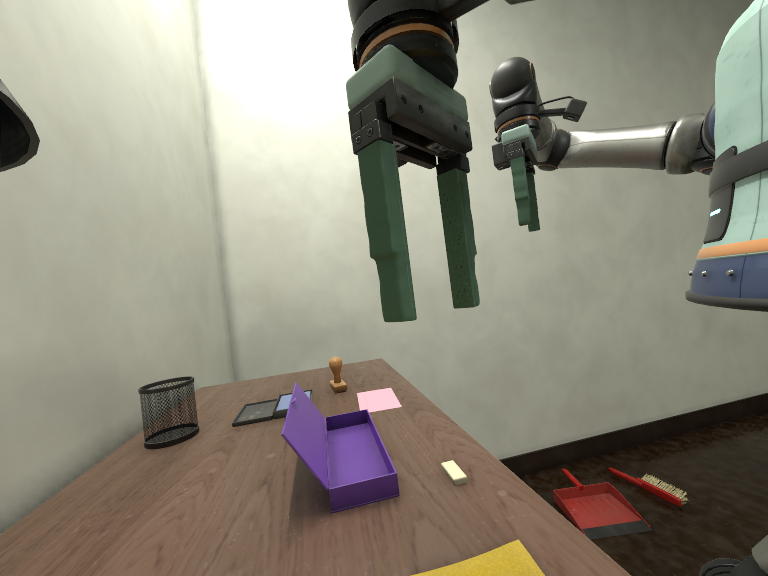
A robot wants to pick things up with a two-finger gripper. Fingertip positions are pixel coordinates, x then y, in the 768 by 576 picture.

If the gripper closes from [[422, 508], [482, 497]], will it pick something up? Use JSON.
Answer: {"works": false, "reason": "misses"}

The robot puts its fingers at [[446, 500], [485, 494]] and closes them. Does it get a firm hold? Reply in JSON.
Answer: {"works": false, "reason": "misses"}

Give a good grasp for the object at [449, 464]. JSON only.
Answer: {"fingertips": [[437, 479], [469, 471]]}

